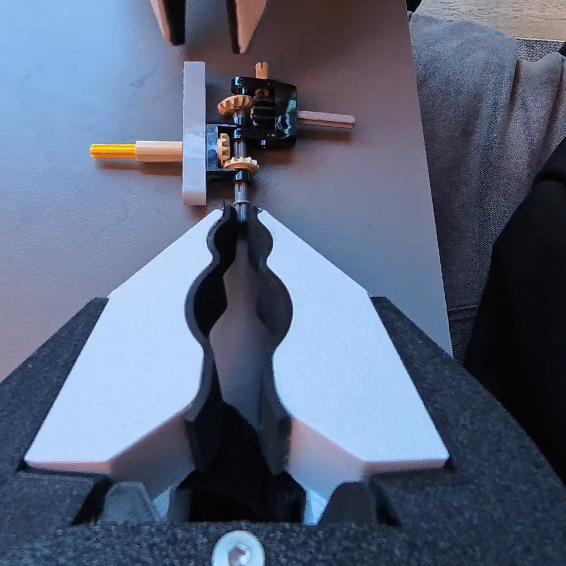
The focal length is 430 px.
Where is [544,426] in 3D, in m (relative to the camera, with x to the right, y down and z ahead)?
(0.138, 0.076, 0.250)

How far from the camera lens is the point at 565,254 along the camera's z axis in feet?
0.82

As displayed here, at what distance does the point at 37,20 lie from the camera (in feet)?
0.49

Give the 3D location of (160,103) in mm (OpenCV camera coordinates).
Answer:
(-46, -68, 154)

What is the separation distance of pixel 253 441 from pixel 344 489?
80 millimetres

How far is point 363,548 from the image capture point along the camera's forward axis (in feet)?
0.18

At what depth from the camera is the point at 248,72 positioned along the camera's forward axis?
0.536ft

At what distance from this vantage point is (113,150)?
14.1 centimetres

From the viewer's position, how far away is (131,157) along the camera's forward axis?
14.4cm

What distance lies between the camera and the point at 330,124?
0.16m

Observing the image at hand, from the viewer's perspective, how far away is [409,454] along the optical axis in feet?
0.23

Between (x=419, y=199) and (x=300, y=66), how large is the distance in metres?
0.07

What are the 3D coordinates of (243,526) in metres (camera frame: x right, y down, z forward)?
(-0.005, 0.030, 0.054)

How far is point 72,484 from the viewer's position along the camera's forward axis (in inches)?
2.36
